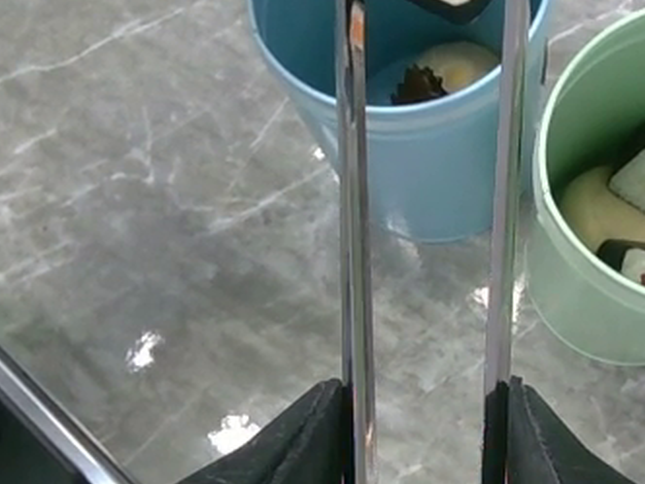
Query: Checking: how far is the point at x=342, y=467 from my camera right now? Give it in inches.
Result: 5.5 in
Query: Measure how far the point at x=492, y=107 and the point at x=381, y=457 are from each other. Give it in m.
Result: 0.193 m
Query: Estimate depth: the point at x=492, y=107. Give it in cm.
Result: 26.2 cm
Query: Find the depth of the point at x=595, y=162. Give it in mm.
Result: 340 mm
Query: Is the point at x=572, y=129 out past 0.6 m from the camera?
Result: No
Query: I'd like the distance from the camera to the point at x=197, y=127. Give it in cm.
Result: 44.6 cm
